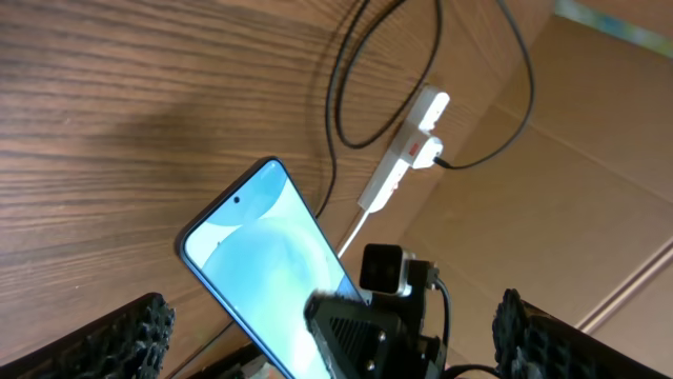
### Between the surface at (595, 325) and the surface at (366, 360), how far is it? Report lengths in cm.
Around 71.5 cm, point to point.

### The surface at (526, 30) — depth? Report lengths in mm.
I'd say 641 mm.

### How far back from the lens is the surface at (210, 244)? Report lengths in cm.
I'd say 16.2 cm.

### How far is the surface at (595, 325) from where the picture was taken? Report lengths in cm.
Close to 69.9 cm.

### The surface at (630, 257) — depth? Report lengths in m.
Maybe 0.662 m.

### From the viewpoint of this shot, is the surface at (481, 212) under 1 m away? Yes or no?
Yes.

